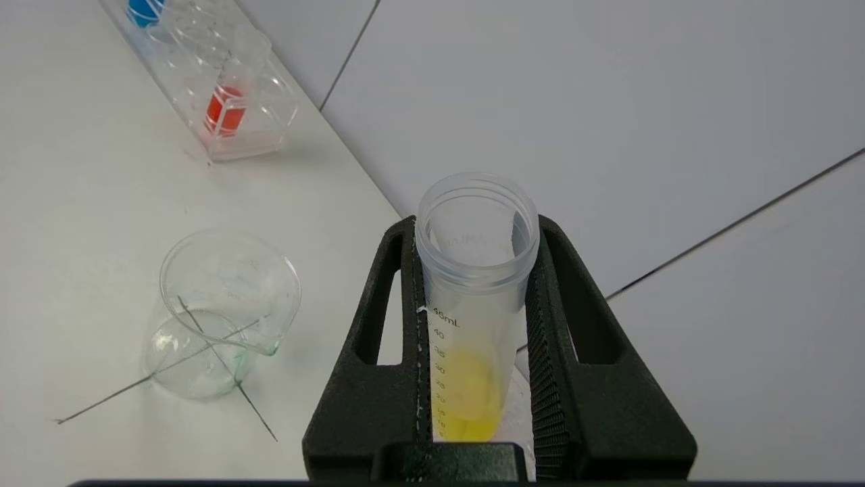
Check the length of the test tube seen at (x=247, y=42). [millimetres] Digits only. 100
